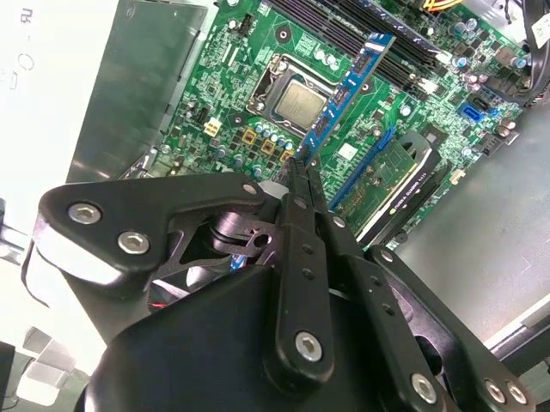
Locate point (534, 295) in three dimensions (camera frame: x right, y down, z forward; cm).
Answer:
(13.7, 4.9, 17.7)

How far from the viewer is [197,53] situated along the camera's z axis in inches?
10.37

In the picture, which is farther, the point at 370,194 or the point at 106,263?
the point at 370,194

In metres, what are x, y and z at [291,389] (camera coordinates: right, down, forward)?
(0.003, 0.035, 0.063)

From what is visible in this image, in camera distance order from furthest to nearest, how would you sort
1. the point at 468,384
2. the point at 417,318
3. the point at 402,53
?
1. the point at 402,53
2. the point at 417,318
3. the point at 468,384

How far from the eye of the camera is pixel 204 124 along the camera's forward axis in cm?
28.6

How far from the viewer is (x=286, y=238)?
0.098 metres

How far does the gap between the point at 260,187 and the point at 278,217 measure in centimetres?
1.4

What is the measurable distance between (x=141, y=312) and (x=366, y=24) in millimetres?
248

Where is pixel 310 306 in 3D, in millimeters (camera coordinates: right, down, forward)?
(8, 23, 76)

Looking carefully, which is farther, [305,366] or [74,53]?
[74,53]

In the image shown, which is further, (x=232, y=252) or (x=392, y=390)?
(x=232, y=252)

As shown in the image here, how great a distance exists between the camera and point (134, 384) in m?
0.053

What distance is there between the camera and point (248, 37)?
0.837ft

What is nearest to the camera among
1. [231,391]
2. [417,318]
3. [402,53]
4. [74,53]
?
[231,391]

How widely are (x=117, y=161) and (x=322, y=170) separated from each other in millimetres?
167

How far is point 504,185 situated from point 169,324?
0.276 m

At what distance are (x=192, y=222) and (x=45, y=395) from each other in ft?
0.895

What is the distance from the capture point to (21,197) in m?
0.165

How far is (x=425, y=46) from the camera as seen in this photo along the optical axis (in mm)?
238

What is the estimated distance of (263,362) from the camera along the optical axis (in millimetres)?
66

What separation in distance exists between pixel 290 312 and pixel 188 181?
0.052 metres

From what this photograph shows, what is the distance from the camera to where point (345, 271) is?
0.336 feet
